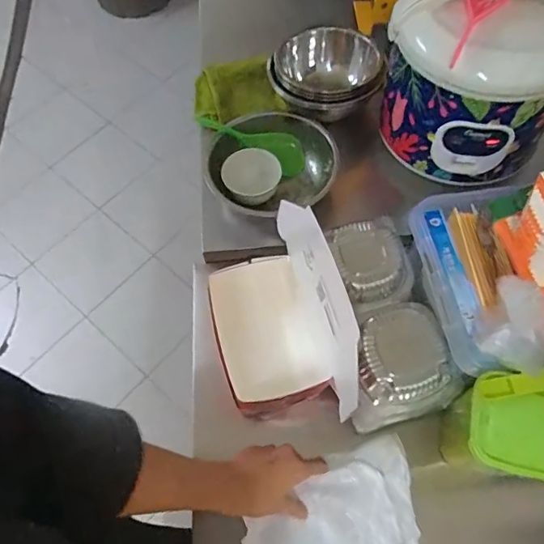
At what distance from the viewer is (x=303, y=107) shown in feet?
2.598

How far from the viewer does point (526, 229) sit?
0.553 metres

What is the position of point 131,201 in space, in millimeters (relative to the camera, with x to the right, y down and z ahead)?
(-530, -267, 1832)

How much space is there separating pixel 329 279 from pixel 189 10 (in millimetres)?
2035

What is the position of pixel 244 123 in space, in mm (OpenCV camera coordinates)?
(-44, -241, 787)

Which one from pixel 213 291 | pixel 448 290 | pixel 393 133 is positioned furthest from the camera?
pixel 393 133

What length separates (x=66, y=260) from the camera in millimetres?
1689

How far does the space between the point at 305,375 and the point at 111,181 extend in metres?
1.475

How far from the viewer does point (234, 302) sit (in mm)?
665

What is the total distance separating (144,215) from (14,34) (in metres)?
1.127

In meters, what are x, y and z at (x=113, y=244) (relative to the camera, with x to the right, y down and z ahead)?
(-0.569, -0.097, 1.746)

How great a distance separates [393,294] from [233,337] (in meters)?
0.221

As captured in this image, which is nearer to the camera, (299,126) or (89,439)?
(89,439)

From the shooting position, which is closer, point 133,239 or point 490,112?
point 490,112

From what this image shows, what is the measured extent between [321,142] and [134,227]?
1144mm

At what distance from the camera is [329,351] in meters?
0.614

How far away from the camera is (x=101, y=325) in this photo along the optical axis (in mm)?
1608

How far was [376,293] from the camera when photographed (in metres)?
0.628

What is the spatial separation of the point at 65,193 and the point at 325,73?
1321mm

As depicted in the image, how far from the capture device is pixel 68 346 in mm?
1567

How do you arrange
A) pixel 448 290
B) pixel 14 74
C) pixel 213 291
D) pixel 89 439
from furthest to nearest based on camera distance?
pixel 14 74, pixel 213 291, pixel 448 290, pixel 89 439

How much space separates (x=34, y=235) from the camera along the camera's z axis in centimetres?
174.1

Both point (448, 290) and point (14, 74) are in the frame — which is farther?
point (14, 74)
